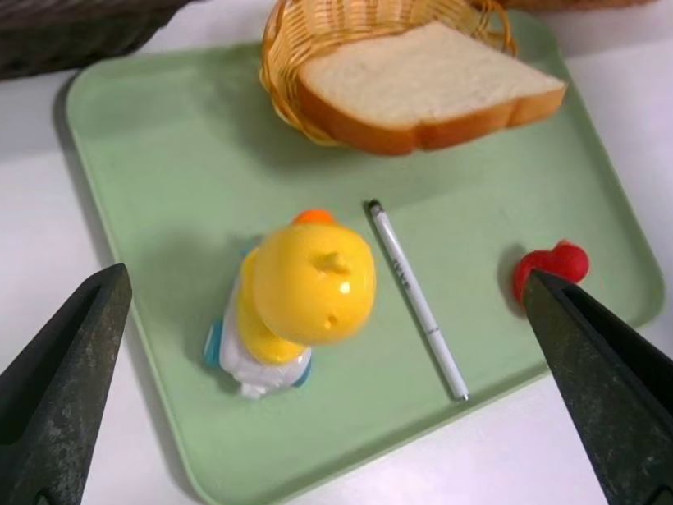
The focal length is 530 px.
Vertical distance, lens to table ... 295 millimetres.
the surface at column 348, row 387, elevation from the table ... 0 millimetres.
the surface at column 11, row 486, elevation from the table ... 219 millimetres.
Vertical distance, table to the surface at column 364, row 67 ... 55 millimetres.
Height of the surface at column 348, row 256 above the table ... 121 millimetres.
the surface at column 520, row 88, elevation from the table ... 90 millimetres.
